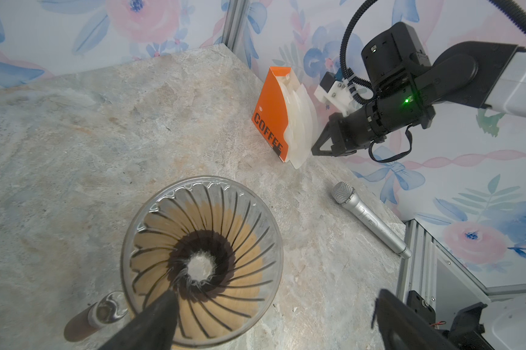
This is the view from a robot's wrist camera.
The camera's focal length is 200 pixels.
Gripper-frame vertical error to the outermost coffee filter at <301, 123>?
It's 0.5 centimeters up.
How far does the hand have to reach forward to get level with the outermost coffee filter at <301, 123>?
About 35.0 centimeters, forward only.
how far do I still have to push forward to be even with the orange holder at <271, 117>
37.9 centimeters from the fingertips.
wrist view, how much up or down to line the jaws with the orange holder at <271, 117>?
Around 1.1 centimeters up, I think.
What lateral offset separates the outermost coffee filter at <301, 123> from the gripper's fingertips?
That's 5.3 centimeters to the right.
How far must I translate sideways so my jaws align with the orange holder at <271, 117>?
It's 0.6 centimeters to the left.
